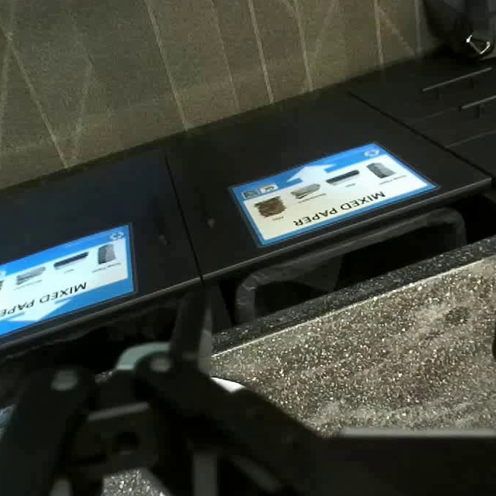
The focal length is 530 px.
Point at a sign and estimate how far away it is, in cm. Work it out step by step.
Pixel: (296, 202)
Edges: (246, 217), (405, 166)
Span in pixels = √((405 - 246)² + (217 - 166)²) = 167 px
Real span ≈ 26.8 cm
Depth = focal length · real span / span in pixels = 530 · 26.8 / 167 = 85.1 cm
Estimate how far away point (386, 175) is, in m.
0.841
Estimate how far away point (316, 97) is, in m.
1.281
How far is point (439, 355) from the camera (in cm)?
66.2
